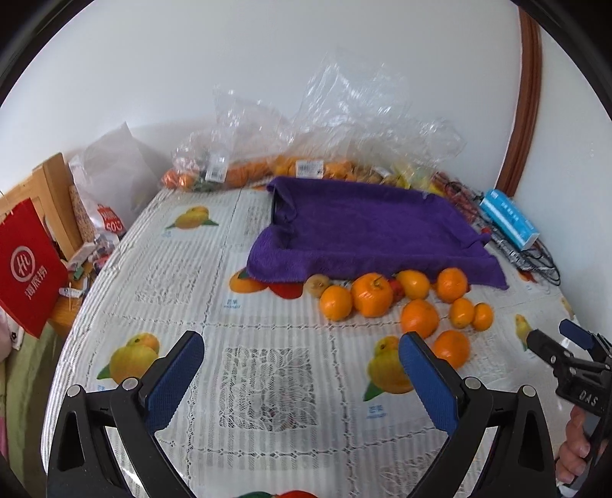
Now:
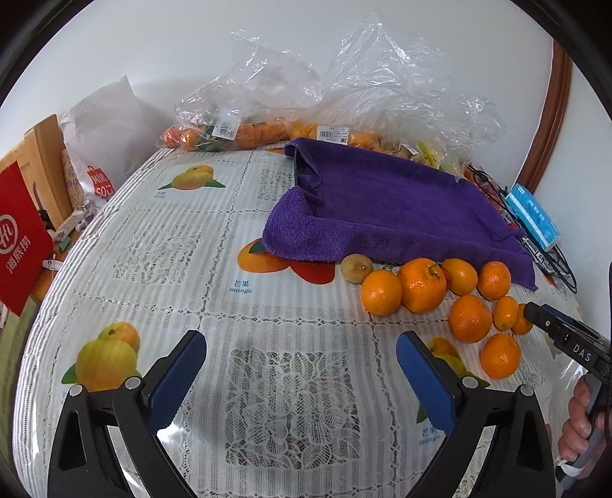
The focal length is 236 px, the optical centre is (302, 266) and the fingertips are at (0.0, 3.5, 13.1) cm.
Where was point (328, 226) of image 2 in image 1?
[293, 255]
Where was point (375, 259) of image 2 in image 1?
[333, 277]
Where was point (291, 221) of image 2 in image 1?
[266, 253]
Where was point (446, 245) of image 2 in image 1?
[400, 260]
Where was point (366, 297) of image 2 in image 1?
[323, 306]
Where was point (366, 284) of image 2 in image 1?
[323, 297]
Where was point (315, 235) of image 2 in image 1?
[285, 263]
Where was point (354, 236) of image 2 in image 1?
[314, 261]
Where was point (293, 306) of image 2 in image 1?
[270, 316]
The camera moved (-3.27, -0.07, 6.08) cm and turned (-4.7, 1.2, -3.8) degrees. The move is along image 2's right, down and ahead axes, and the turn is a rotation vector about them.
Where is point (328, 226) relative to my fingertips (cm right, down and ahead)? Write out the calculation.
Match in image 1: (293, 255)
Lens distortion: small
With the camera's turn undone = (293, 255) rotated by (4.7, -1.2, 3.8) degrees = (289, 235)
Disparity in x = 289 − 328 = -39 px
Pixels from centre = 289 − 302 = -13 px
Depth = (focal length × move right − pixels from centre × move ahead) ÷ disparity = (236 × (-3.27) − (-13) × 6.08) ÷ (-39) = (-771.72 − (-79.04)) ÷ (-39) = -692.68 ÷ (-39) = 17.8 cm
Right of the camera = (x − centre x) × depth ÷ focal length = (328 − 302) × 17.8 ÷ 236 = 2.0 cm
Down from the camera = (y − centre y) × depth ÷ focal length = (226 − 266) × 17.8 ÷ 236 = -3.0 cm
Offset = (right, down, depth) − fingertips = (2.0, -3.0, 17.8) − (0.0, 3.5, 13.1) = (2.0, -6.5, 4.7) cm
Between the fingers? no
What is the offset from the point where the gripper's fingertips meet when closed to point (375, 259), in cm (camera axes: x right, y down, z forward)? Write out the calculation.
Match in image 1: (333, 277)
Lens distortion: small
With the camera's turn undone = (333, 277) rotated by (4.7, -1.2, 3.8) degrees = (328, 260)
Disparity in x = 328 − 375 = -47 px
Pixels from centre = 328 − 302 = 26 px
Depth = (focal length × move right − pixels from centre × move ahead) ÷ disparity = (236 × (-3.27) − 26 × 6.08) ÷ (-47) = (-771.72 − 158.08) ÷ (-47) = -929.8 ÷ (-47) = 19.8 cm
Right of the camera ≈ 6.3 cm
Down from the camera ≈ -0.5 cm
Offset = (right, down, depth) − fingertips = (6.3, -0.5, 19.8) − (0.0, 3.5, 13.1) = (6.3, -4.0, 6.7) cm
Between the fingers? no
